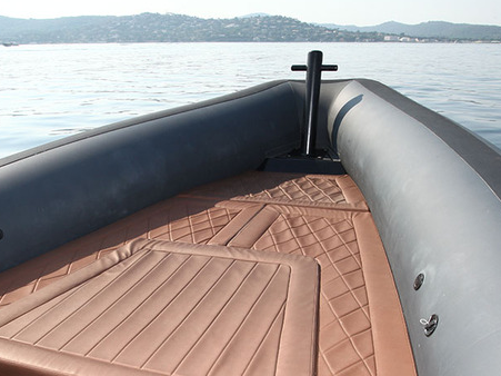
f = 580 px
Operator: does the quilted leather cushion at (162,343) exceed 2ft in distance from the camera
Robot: yes
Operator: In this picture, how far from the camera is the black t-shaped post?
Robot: 10.7ft
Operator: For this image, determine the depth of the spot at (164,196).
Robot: 8.7ft
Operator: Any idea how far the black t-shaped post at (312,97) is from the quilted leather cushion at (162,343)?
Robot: 7.2ft
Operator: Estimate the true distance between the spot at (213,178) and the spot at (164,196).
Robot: 1.3ft
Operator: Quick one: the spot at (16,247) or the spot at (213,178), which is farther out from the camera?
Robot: the spot at (213,178)
